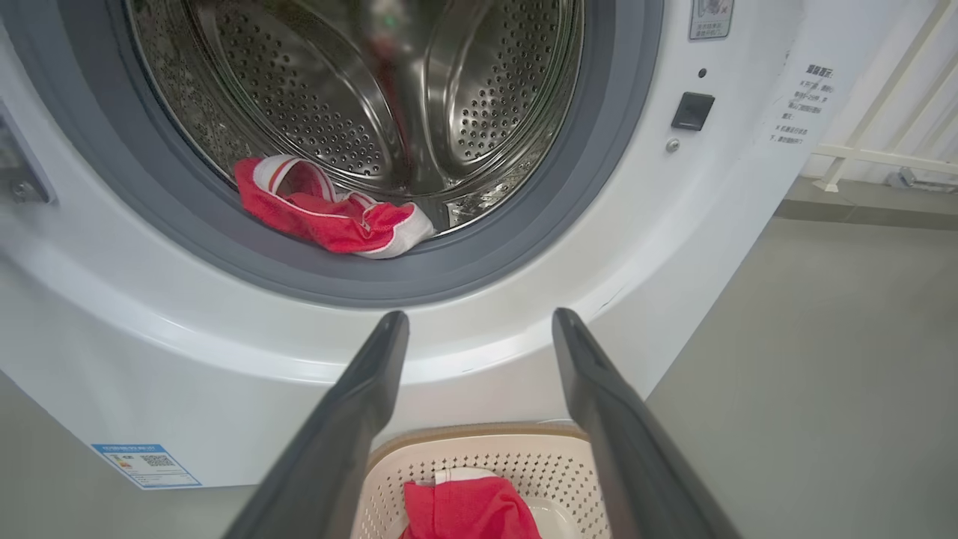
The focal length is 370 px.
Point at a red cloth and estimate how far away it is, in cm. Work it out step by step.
Pixel: (460, 510)
Edges: (406, 507), (528, 507)
Size in the image = 528 − 406 = 122 px
Physical size ≈ 14.0 cm
Depth = focal length × physical size ÷ size in the image = 370 × 14.0 ÷ 122 = 42.5 cm
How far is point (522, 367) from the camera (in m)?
0.359
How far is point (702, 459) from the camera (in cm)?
56.3
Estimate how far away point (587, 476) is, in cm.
43.8
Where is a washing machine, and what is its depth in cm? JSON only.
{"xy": [593, 129], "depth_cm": 23.6}
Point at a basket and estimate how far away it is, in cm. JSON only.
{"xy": [537, 455], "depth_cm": 44.5}
